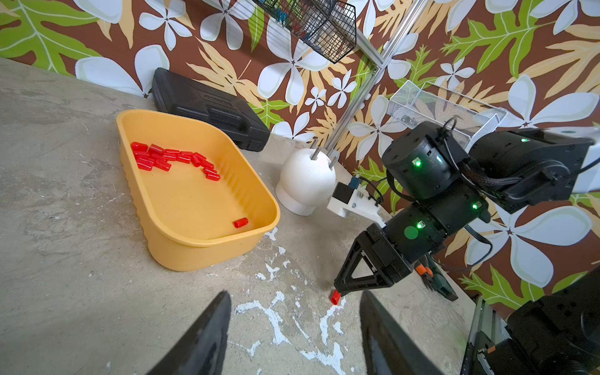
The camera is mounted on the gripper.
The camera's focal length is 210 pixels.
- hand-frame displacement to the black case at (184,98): 8.9 inches to the left, then 1.6 inches up, then 15.1 inches forward
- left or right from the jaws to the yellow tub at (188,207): Left
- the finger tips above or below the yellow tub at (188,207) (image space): Below
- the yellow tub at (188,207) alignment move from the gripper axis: 6.2 inches to the left, then 3.1 inches down
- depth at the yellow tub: 11.9 inches
